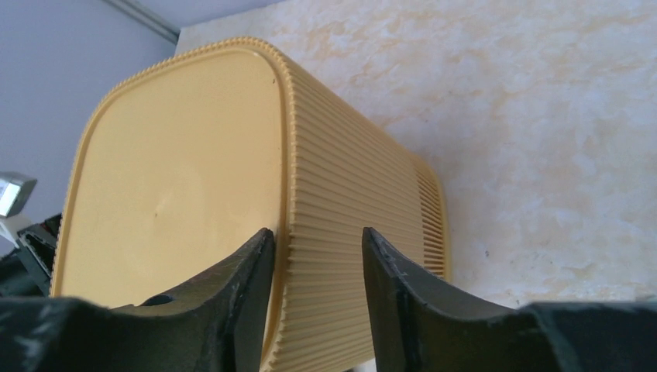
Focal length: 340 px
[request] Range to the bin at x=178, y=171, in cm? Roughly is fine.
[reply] 20 centimeters.
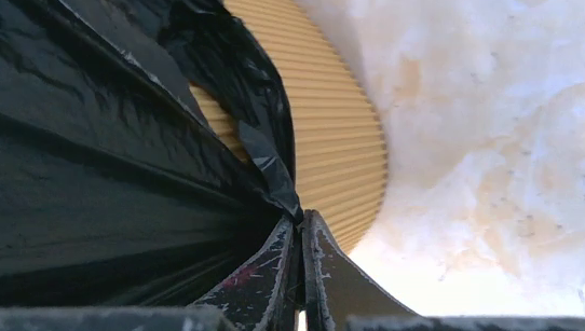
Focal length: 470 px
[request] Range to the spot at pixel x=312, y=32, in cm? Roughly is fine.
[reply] 23 centimeters.
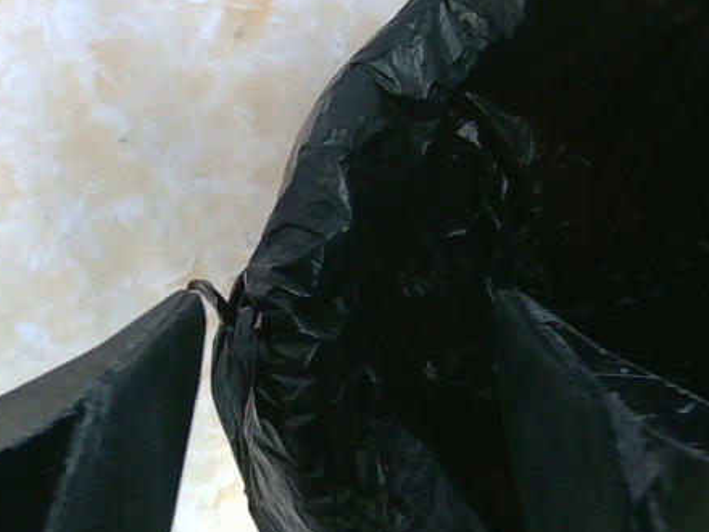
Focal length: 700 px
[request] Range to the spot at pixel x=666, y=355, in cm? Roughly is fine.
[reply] 38 centimeters.
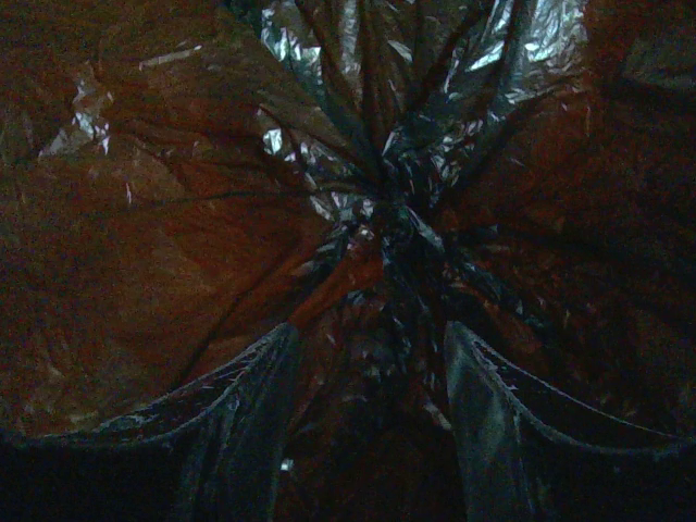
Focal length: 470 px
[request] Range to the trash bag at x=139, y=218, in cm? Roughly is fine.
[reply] 19 centimeters.
